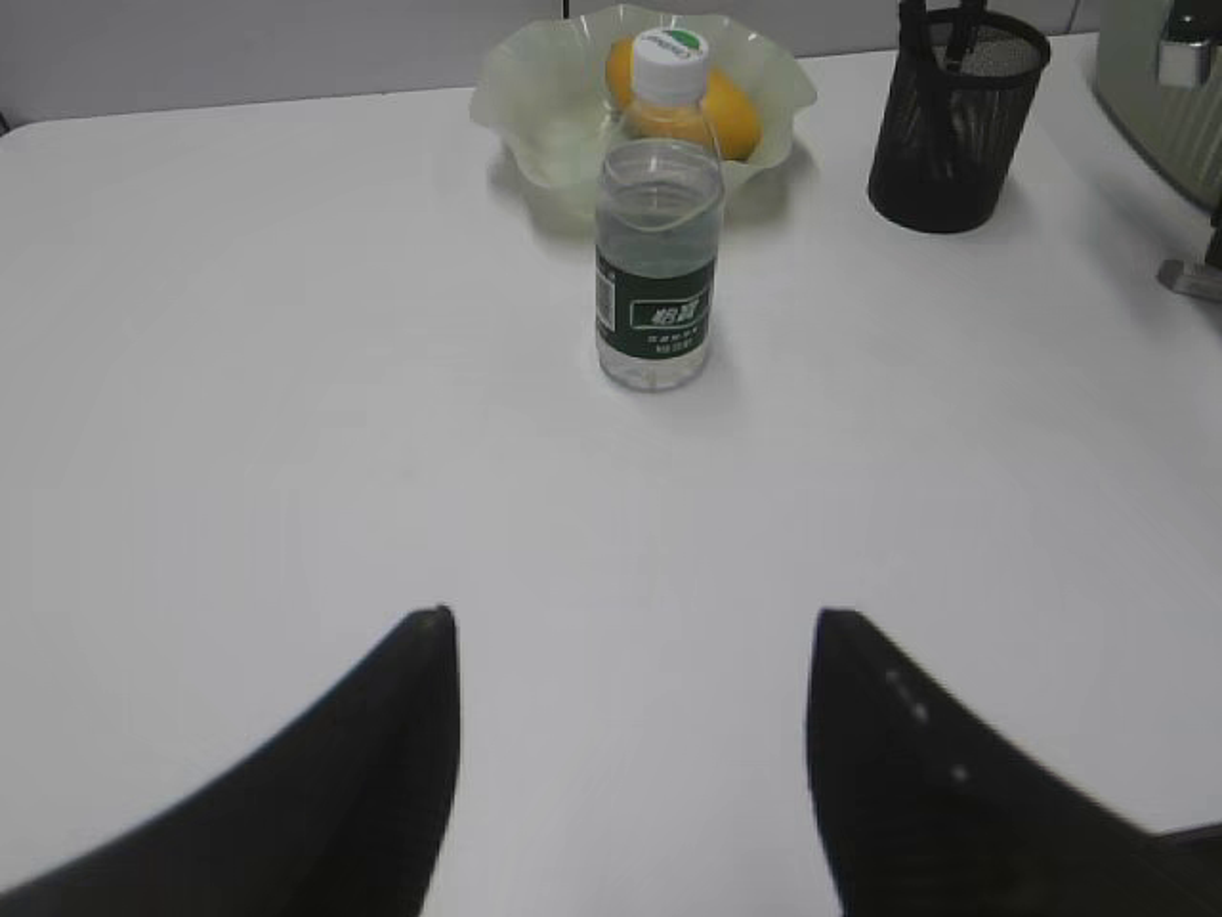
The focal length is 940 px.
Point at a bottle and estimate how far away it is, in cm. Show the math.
Position in the image: (659, 182)
Opposite edges: (596, 210), (720, 210)
Size in pixels = 720 - 596 = 124 px
True size: about 5.5 cm
Depth = focal length * true size / size in pixels = 940 * 5.5 / 124 = 41.7 cm
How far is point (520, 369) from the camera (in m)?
0.491
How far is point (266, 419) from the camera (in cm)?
46.6
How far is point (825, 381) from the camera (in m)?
0.486
